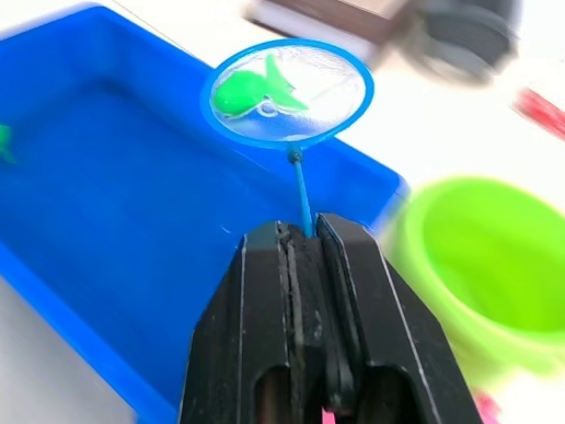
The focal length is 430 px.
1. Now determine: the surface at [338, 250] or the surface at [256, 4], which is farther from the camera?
the surface at [256, 4]
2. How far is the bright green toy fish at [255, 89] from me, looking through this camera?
8.0 inches
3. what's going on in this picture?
a black gripper is holding a small net with a green fish-shaped toy in it, near a blue tray and a green bucket-like container.
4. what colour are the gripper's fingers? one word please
black
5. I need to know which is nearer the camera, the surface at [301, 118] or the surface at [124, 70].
the surface at [301, 118]
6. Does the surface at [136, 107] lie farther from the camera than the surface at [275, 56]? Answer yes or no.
yes
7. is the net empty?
no, something's in it
